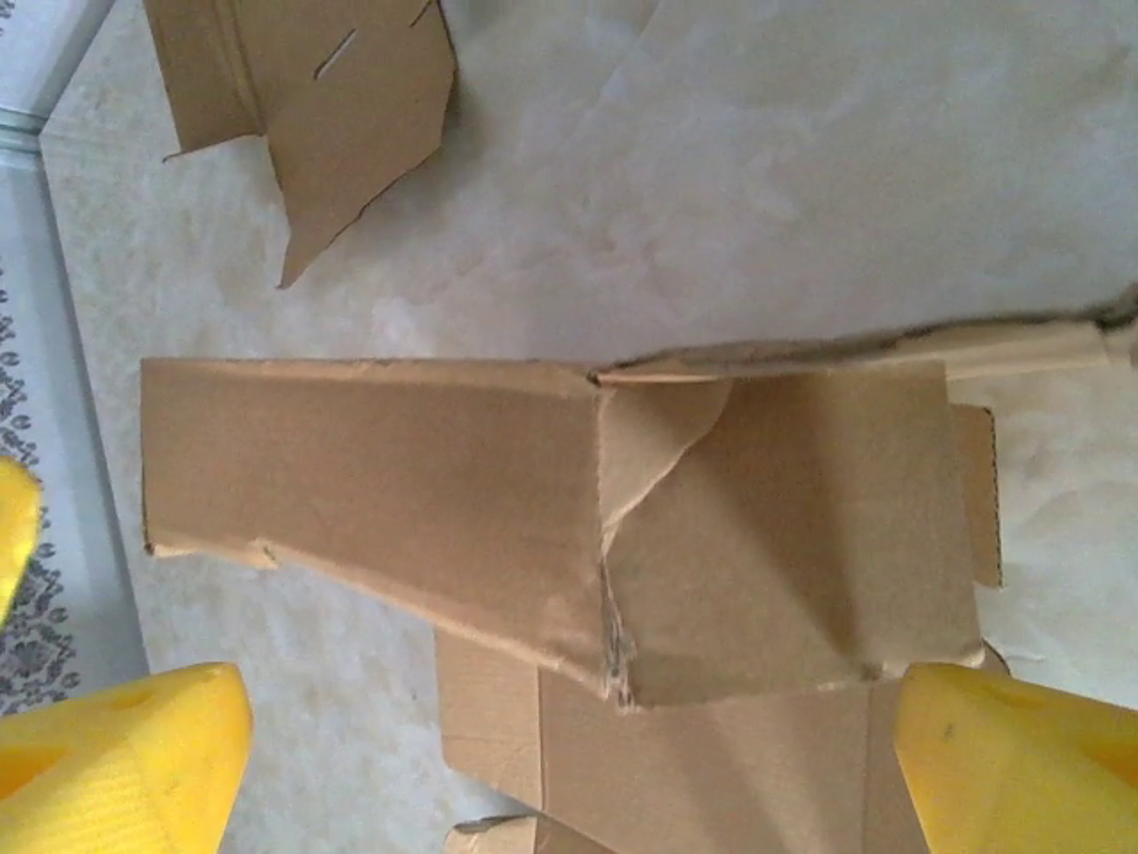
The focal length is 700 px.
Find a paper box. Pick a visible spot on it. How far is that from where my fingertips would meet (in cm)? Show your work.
Where the fingertips would meet: pixel (574, 699), depth ≈ 9.3 cm
Paper box: pixel (665, 541), depth ≈ 10.6 cm
Forward = object depth - fingertip depth = 10.6 - 9.3 = 1.3 cm
Right of the fingertips ≈ 1.4 cm
Down from the fingertips ≈ -1.9 cm
Distance = √(forward² + right² + down²) = √(1.3² + 1.4² + (-1.9)²) = 2.7 cm
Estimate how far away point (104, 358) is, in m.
0.597
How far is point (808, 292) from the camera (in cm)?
22.1
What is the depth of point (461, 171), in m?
0.309
